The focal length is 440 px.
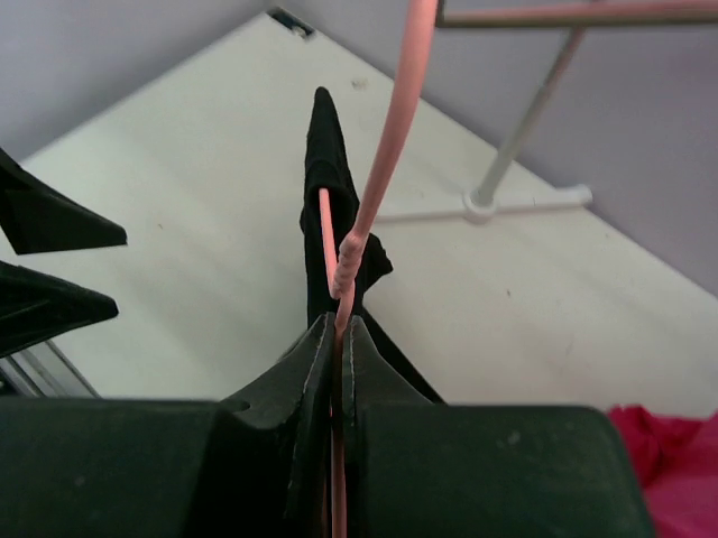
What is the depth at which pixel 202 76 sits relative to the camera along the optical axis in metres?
0.79

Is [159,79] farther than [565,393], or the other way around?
[159,79]

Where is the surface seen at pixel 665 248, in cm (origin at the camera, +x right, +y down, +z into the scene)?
(48.2, -4.3, 68.4)

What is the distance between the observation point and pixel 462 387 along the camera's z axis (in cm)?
58.5

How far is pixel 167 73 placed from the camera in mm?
790

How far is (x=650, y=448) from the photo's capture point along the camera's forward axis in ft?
1.72

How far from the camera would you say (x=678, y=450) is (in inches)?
19.62

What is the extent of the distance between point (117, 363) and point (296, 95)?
1.740 feet

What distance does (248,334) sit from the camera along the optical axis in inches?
23.50

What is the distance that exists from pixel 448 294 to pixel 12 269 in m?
0.51

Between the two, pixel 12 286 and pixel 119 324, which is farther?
pixel 119 324

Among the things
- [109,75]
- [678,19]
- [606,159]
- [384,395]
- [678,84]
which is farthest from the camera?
[109,75]

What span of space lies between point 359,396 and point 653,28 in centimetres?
63.9

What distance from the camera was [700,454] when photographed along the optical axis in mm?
434

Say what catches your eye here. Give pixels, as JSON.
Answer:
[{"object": "twisted wire", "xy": [348, 263]}]

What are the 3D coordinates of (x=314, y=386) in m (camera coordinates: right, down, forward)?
(-0.009, 0.021, 0.084)

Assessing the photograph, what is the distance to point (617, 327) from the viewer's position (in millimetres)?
637

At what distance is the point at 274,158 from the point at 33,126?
397mm
